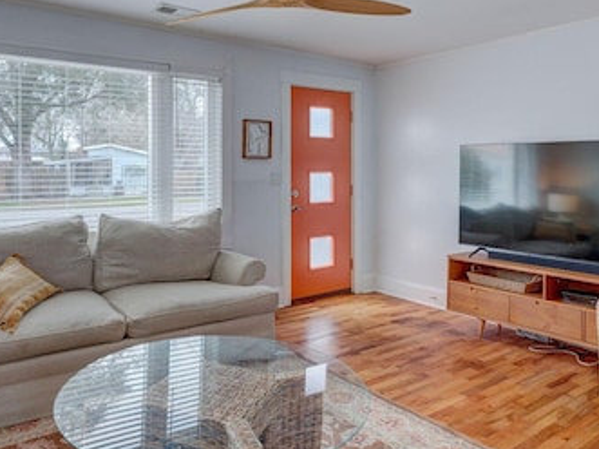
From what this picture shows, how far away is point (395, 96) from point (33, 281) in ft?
12.0

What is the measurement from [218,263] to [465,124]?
8.16 ft

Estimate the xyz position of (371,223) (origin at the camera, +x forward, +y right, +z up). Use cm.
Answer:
(519, 73, 4)

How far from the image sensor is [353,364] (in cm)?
331

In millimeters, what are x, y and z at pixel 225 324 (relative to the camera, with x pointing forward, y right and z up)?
(3073, -469, -602)

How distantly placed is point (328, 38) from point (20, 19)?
2.31m

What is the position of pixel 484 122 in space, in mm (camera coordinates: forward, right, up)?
(4221, 1554, 891)

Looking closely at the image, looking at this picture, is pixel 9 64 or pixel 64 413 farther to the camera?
pixel 9 64

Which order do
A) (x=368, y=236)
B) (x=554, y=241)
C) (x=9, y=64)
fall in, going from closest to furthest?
(x=9, y=64) < (x=554, y=241) < (x=368, y=236)

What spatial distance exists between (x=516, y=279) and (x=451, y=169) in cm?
117

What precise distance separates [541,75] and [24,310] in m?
3.91

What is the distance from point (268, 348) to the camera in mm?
2366

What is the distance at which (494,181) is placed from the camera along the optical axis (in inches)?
153

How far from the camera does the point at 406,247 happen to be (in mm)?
4936

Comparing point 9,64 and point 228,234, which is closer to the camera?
point 9,64

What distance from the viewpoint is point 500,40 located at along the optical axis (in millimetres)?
4039

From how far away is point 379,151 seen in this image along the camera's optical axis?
512 centimetres

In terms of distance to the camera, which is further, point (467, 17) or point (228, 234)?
point (228, 234)

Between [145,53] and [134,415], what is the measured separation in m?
2.74

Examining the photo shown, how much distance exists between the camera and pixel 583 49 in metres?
3.60

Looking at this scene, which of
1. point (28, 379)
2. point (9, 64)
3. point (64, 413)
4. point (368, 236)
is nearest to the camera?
point (64, 413)

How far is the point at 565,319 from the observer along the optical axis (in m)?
3.43

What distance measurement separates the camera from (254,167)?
4236 millimetres
